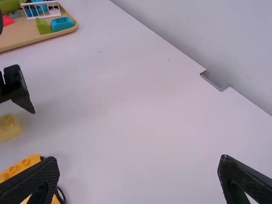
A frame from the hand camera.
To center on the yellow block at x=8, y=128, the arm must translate left.
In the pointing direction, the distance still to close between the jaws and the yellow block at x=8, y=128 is 14.7 centimeters.
